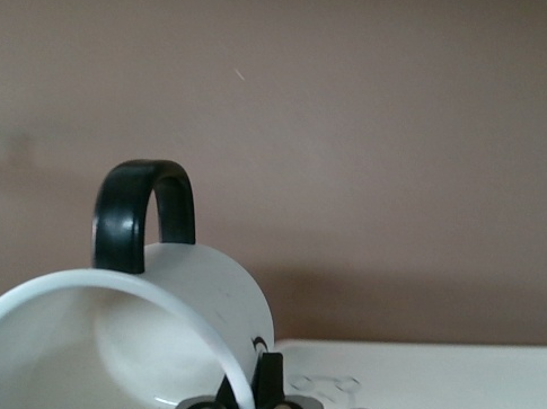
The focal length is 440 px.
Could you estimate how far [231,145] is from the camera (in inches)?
15.18

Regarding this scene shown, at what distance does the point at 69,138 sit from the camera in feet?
1.314

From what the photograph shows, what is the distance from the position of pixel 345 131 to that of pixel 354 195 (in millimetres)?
56

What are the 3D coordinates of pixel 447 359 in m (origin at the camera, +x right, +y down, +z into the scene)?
(0.147, 0.132, 0.362)

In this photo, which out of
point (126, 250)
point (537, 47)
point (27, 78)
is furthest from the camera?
point (27, 78)

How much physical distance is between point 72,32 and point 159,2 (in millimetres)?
84

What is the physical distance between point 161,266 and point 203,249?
33 mm

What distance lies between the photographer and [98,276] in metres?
0.122

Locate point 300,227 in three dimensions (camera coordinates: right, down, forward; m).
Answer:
(0.024, 0.020, 0.379)

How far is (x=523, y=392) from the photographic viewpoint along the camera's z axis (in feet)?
1.167

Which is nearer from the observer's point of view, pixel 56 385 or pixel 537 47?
pixel 56 385

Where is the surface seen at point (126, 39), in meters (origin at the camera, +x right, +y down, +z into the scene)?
(-0.131, -0.147, 0.396)

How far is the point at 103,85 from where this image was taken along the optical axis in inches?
15.66

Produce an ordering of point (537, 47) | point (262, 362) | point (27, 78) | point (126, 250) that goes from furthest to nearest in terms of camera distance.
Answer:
1. point (27, 78)
2. point (537, 47)
3. point (262, 362)
4. point (126, 250)

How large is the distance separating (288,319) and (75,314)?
238 millimetres

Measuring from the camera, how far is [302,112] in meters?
0.380

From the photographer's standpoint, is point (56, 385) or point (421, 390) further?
point (421, 390)

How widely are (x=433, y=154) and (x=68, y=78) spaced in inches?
13.06

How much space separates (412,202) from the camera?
1.212 ft

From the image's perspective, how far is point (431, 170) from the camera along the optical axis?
1.207ft

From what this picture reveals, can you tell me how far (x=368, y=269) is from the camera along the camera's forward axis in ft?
1.221

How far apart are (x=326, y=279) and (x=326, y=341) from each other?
0.175 feet

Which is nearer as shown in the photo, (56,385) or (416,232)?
(56,385)
